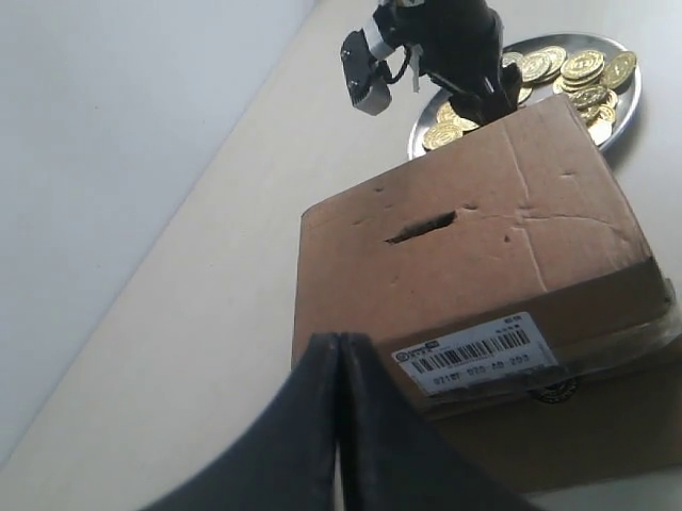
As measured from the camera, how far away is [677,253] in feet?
1.095

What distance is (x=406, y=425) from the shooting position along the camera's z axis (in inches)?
3.11

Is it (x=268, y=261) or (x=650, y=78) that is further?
(x=268, y=261)

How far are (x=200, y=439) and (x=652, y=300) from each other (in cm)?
37.5

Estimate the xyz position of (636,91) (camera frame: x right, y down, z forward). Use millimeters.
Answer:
(232, -109, 412)

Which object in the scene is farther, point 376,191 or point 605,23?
point 605,23

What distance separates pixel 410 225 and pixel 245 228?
34.3 cm

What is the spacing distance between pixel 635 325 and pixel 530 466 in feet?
0.359

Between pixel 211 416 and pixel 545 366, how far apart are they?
1.012 ft

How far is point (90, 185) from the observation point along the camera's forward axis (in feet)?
2.194

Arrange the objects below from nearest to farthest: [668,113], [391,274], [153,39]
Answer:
[391,274], [668,113], [153,39]

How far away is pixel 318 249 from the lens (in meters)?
0.355

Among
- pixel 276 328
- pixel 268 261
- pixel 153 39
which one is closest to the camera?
pixel 276 328

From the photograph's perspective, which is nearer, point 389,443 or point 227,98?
point 389,443

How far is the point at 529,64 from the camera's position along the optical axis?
0.516 meters

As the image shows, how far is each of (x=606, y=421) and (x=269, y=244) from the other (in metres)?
0.374

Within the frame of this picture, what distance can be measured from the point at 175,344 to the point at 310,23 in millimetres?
600

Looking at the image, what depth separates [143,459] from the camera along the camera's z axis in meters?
0.487

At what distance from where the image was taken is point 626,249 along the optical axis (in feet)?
0.783

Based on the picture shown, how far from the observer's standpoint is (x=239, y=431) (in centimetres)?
44.4

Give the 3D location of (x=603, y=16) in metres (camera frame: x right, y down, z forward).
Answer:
(0.254, -0.206, 0.507)

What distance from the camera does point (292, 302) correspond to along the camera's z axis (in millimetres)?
502

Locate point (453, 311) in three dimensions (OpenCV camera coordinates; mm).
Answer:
(58, 41, 267)
